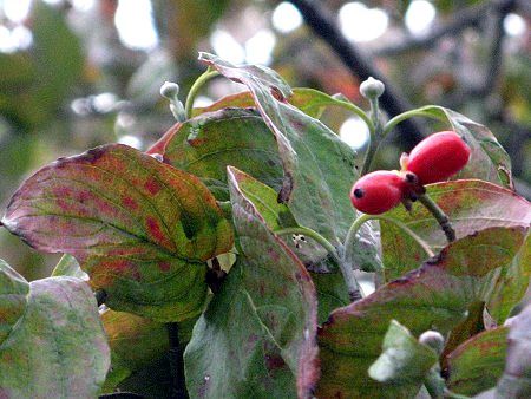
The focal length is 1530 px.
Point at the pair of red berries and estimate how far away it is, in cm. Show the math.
Position in the image: (412, 174)
Edge pixels: (354, 205), (465, 143)
Size in the image = sqrt((465 - 354)**2 + (205 - 143)**2) = 127 px
True size ~ 2.4 cm
Depth = focal length * true size / size in the image = 1530 * 2.4 / 127 = 28.9 cm
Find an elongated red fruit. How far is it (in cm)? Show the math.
Position in the image: (438, 157)
Edge pixels: (408, 170), (465, 143)
Size in the image = sqrt((465 - 408)**2 + (170 - 143)**2) = 63 px
True size ~ 1.2 cm
Depth = focal length * true size / size in the image = 1530 * 1.2 / 63 = 29.1 cm
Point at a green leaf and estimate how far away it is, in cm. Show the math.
Position in the image: (301, 152)
Edge pixels: (204, 53), (346, 233)
Size in the image = sqrt((346 - 204)**2 + (233 - 53)**2) = 229 px
True size ~ 4.8 cm
Depth = focal length * true size / size in the image = 1530 * 4.8 / 229 = 32.1 cm
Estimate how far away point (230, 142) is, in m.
0.33
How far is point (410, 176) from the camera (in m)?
0.29
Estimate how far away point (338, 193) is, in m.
0.32
